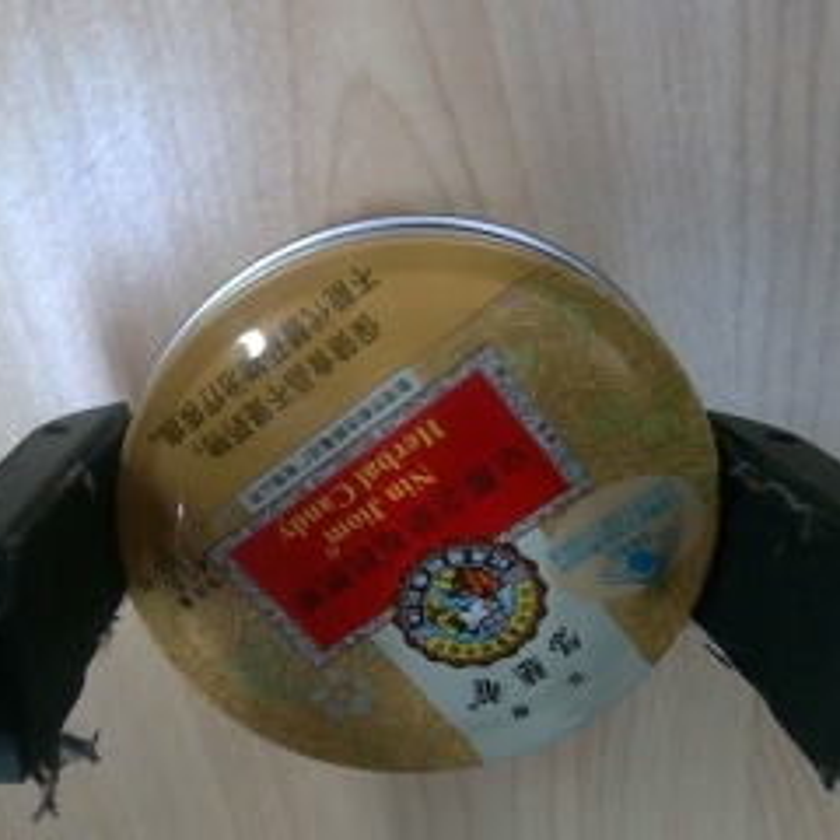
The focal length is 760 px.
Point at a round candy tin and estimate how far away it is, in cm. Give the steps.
Position in the image: (418, 505)
Edge pixels: (124, 493), (715, 493)
Size in the image = 715 - 124 = 591 px
Actual size ~ 6.2 cm
Distance from the camera = focal length * actual size / size in the image = 760 * 6.2 / 591 = 8.0 cm
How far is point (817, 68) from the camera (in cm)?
9.3
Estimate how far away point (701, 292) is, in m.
0.10
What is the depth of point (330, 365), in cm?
7.4
